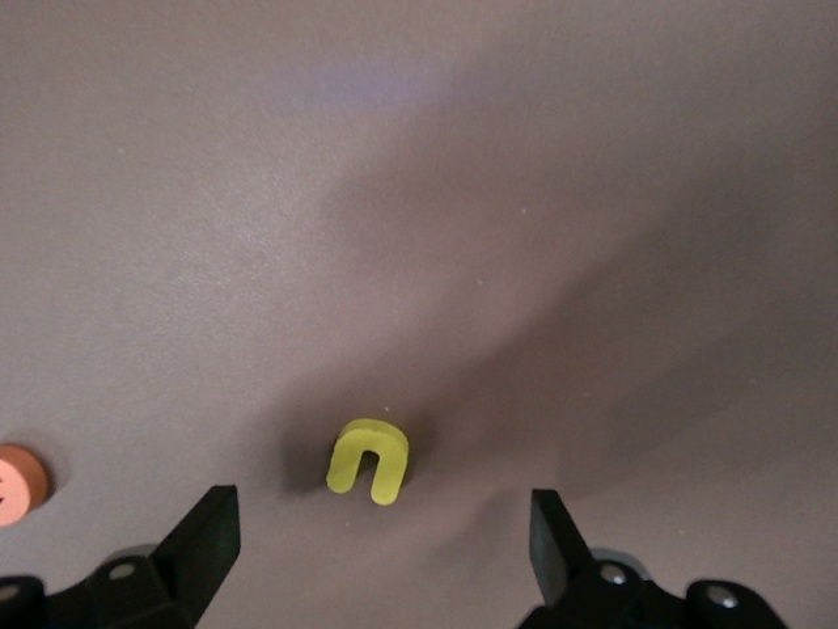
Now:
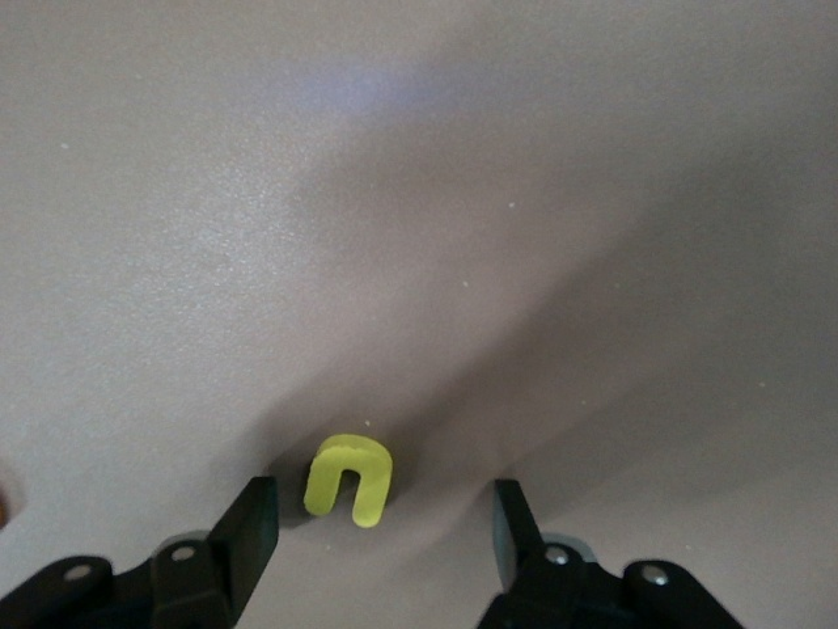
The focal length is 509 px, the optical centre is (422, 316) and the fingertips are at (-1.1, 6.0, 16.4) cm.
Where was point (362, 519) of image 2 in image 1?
[380, 497]
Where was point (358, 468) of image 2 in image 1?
[377, 450]
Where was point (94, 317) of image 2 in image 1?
[141, 306]
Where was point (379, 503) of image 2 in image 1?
[397, 483]
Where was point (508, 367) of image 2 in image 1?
[519, 360]
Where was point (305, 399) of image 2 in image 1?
[330, 384]
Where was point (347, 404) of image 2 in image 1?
[369, 390]
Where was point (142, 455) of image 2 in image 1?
[178, 434]
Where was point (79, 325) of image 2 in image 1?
[126, 313]
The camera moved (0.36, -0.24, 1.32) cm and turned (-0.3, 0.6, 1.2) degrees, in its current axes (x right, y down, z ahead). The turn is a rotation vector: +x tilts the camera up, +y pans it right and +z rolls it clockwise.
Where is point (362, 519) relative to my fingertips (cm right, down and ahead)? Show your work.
Same point in image 1: (380, 497)
Lens distortion: small
Corrected for the turn = (380, 497) rotated by (0.3, -0.6, -1.2) degrees = (378, 495)
Disparity in y = 495 - 519 = -24 px
Pixels from centre = 495 - 316 = 179 px
Depth = (focal length * move down - pixels from centre * move ahead) / disparity = (509 * (-0.24) - 179 * 1.32) / (-24) = (-122.16 - 236.28) / (-24) = -358.44 / (-24) = 14.9 cm
Right of the camera = (x - centre x) * depth / focal length = (362 - 422) * 14.9 / 509 = -1.8 cm
Down from the camera = (y - centre y) * depth / focal length = (519 - 316) * 14.9 / 509 = 5.9 cm
Offset = (right, down, depth) - fingertips = (-1.8, 5.9, 14.9) - (-1.1, 6.0, 16.4) = (-0.7, -0.1, -1.5) cm
Is that point where the fingertips would close? yes
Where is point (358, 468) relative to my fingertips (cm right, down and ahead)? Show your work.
Same point in image 1: (377, 450)
Lens distortion: small
Corrected for the turn = (377, 450) rotated by (0.3, -0.6, -1.2) degrees = (374, 448)
Disparity in y = 448 - 468 = -20 px
Pixels from centre = 448 - 316 = 132 px
Depth = (focal length * move down - pixels from centre * move ahead) / disparity = (509 * (-0.24) - 132 * 1.32) / (-20) = (-122.16 - 174.24) / (-20) = -296.4 / (-20) = 14.8 cm
Right of the camera = (x - centre x) * depth / focal length = (358 - 422) * 14.8 / 509 = -1.9 cm
Down from the camera = (y - centre y) * depth / focal length = (468 - 316) * 14.8 / 509 = 4.4 cm
Offset = (right, down, depth) - fingertips = (-1.9, 4.4, 14.8) - (-1.1, 6.0, 16.4) = (-0.8, -1.6, -1.6) cm
Is that point where the fingertips would close? maybe
